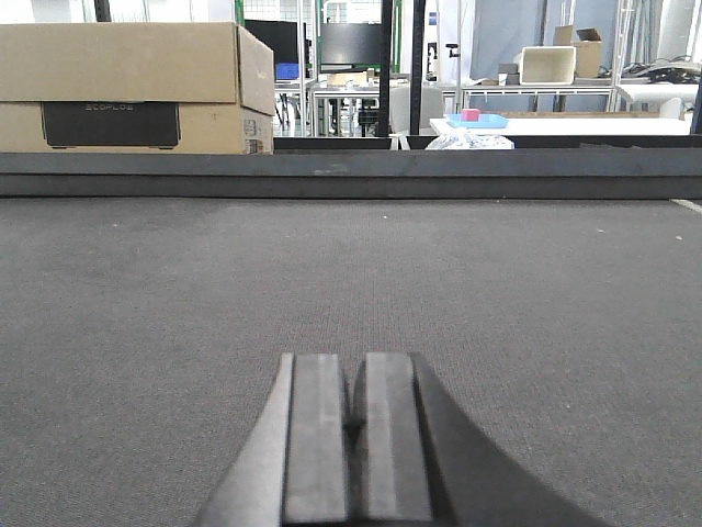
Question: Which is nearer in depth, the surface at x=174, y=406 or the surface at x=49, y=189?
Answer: the surface at x=174, y=406

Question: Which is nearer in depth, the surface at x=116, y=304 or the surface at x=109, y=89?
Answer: the surface at x=116, y=304

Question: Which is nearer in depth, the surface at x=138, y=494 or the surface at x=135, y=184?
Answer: the surface at x=138, y=494

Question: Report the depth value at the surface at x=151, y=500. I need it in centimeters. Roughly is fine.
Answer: approximately 29cm

